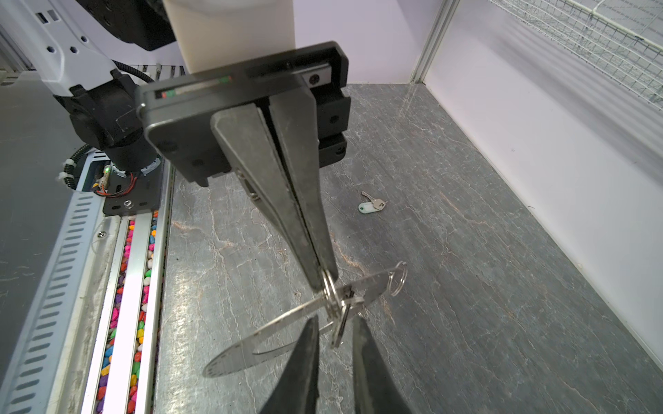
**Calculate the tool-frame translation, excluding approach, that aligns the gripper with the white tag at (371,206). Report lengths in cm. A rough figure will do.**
Go 8 centimeters to the right and 13 centimeters down.

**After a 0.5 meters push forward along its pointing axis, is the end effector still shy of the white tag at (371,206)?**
nope

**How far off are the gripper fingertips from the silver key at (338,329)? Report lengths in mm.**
Something like 4 millimeters.

